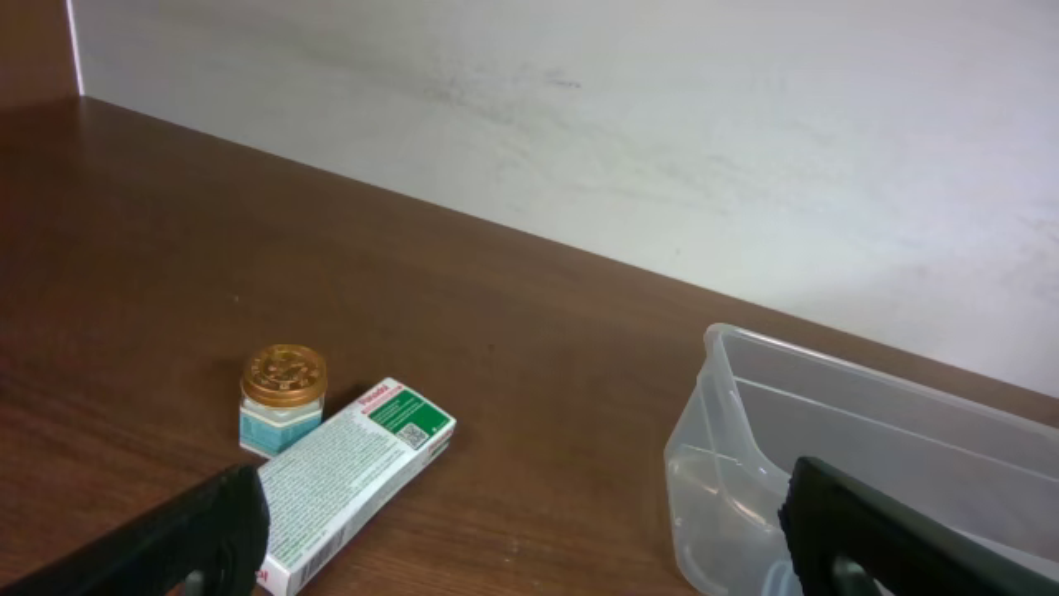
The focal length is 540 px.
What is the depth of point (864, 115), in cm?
54.3
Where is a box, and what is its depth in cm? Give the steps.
Location: (333, 479)
Edges: (298, 442), (370, 515)
Size in the image = √((370 − 298)² + (515 − 442)²) = 103 px
Real size ≈ 5.0 cm
Distance from the camera = focal length × real size / size in the image = 540 × 5.0 / 103 = 26.2 cm
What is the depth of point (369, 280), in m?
0.453
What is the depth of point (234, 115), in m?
0.614
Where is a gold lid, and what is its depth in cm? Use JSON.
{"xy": [285, 373], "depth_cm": 26.6}
